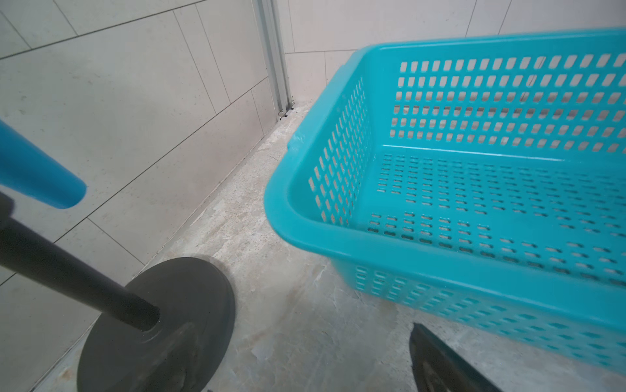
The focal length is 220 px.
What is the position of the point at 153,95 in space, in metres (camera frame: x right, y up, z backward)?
(-0.165, 0.113, -0.239)

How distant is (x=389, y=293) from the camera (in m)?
0.145

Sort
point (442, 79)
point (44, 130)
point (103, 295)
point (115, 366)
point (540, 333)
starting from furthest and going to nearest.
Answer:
1. point (442, 79)
2. point (44, 130)
3. point (115, 366)
4. point (103, 295)
5. point (540, 333)

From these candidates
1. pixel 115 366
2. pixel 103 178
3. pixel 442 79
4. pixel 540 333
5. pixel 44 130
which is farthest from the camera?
pixel 442 79

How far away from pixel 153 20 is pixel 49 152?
0.506 feet

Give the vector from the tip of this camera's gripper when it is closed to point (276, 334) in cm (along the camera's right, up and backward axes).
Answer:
(-2.0, -3.7, -6.5)

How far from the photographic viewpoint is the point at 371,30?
374 mm

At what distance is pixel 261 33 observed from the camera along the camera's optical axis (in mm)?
349

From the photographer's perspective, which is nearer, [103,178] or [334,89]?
[334,89]

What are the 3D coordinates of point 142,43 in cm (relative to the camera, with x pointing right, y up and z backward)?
(-16.3, 15.4, -22.1)

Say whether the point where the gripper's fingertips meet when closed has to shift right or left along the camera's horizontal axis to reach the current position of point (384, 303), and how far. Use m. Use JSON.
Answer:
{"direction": "right", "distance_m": 0.059}

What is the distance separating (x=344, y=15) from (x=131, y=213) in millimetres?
431

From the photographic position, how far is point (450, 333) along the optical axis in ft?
0.472

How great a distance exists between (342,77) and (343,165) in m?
0.081

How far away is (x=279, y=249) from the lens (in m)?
0.206

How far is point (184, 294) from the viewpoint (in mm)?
172

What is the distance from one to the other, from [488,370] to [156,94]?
36.0cm

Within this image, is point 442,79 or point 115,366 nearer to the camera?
point 115,366

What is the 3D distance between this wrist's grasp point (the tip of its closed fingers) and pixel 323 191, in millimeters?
84

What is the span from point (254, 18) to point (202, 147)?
205 mm

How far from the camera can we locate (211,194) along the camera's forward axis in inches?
12.49

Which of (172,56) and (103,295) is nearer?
(103,295)

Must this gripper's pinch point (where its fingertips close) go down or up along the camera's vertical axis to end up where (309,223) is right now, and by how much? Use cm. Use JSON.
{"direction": "up", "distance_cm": 4.3}

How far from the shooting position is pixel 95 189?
0.691 ft

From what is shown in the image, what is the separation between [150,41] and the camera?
226 mm

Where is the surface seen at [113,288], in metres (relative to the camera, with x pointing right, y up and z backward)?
(-0.122, -0.049, -0.140)

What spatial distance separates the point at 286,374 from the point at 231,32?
0.378 m
